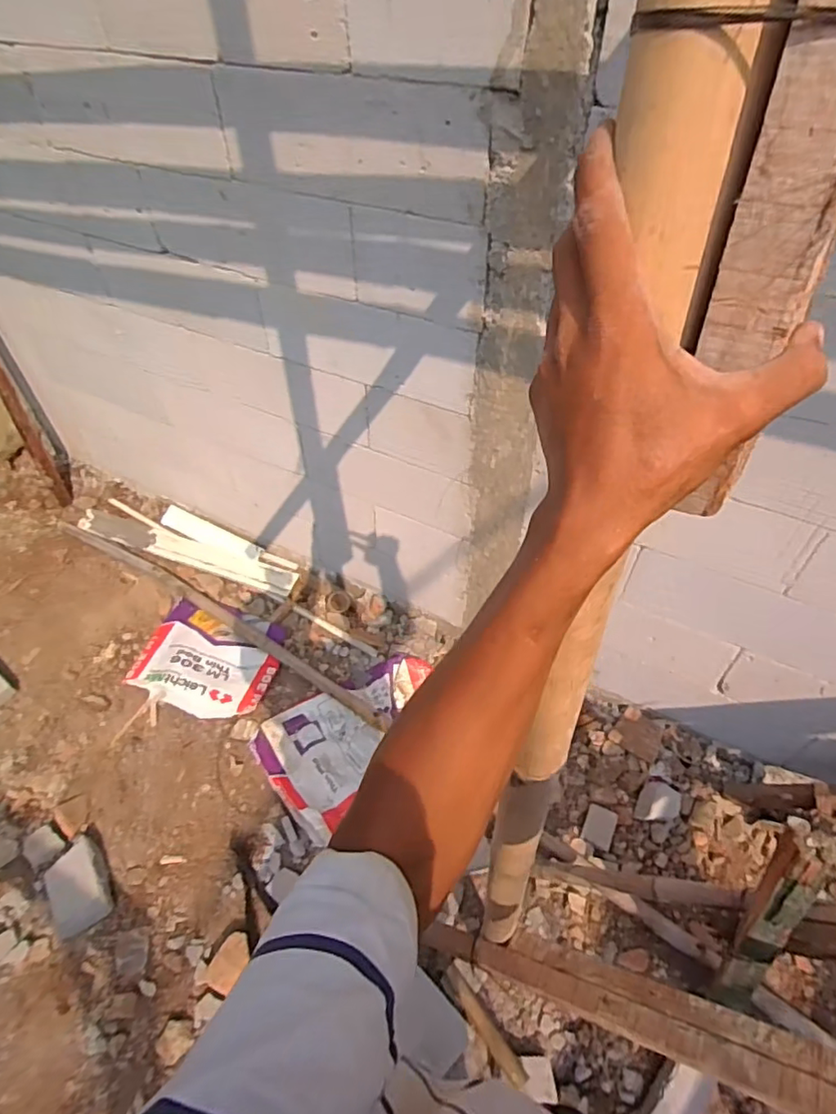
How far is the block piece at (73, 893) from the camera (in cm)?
146.4
